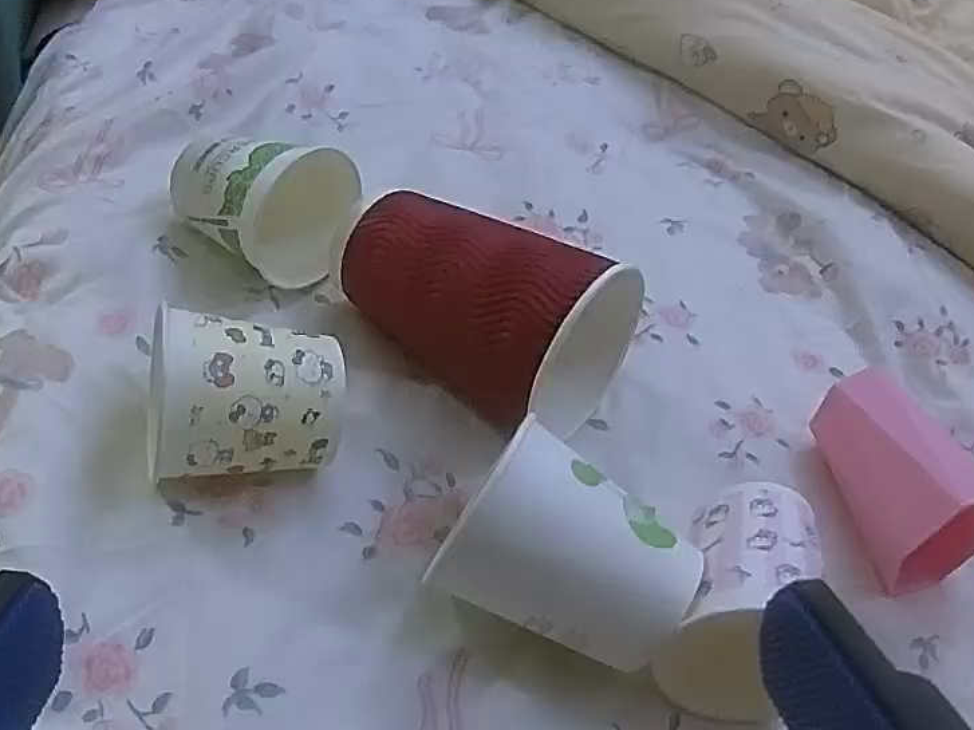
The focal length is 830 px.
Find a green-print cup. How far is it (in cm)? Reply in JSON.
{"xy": [264, 198], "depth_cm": 36.6}
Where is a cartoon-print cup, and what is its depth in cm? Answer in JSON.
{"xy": [251, 399], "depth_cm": 29.0}
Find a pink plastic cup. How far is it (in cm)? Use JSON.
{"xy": [907, 486], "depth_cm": 29.9}
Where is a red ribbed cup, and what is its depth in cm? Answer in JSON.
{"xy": [485, 306], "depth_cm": 32.4}
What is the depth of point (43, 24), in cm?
51.8
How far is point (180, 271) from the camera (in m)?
0.39
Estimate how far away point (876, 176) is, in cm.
49.8
